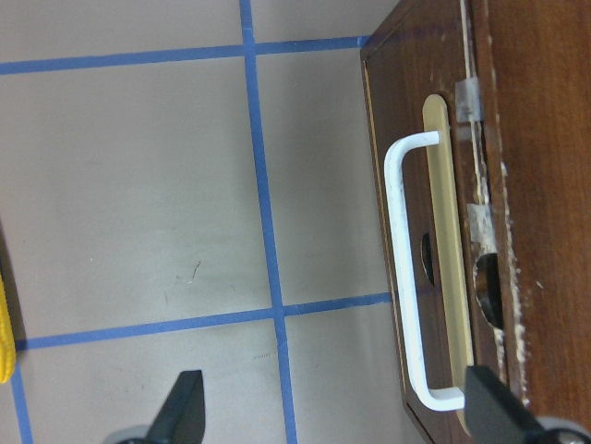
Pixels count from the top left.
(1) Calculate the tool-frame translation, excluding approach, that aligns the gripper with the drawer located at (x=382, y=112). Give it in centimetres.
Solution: right 5.6 centimetres and up 12.7 centimetres
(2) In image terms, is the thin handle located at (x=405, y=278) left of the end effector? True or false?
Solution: false
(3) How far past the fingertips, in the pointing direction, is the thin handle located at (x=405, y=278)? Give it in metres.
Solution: 0.102 metres
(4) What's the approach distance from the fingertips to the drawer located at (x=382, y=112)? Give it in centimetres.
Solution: 21.0 centimetres
